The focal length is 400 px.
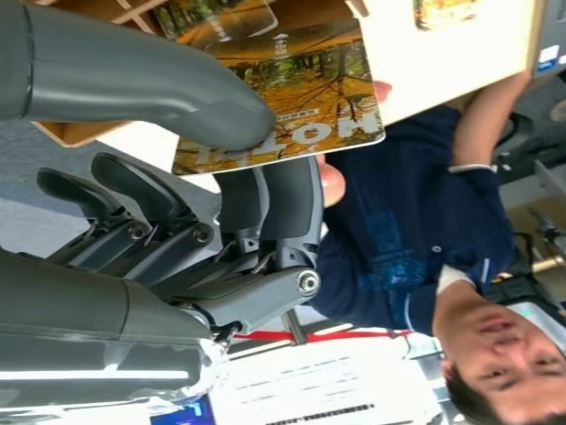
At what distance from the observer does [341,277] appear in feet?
2.006

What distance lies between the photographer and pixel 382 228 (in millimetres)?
635

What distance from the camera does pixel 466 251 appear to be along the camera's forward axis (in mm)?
642

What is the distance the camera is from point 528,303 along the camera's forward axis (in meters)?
1.658

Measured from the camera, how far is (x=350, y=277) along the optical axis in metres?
0.615

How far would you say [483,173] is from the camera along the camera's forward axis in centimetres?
70.8

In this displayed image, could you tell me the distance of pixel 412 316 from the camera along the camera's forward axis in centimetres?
61.5

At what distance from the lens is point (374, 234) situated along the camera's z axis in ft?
2.076

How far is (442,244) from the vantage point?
63.7 cm
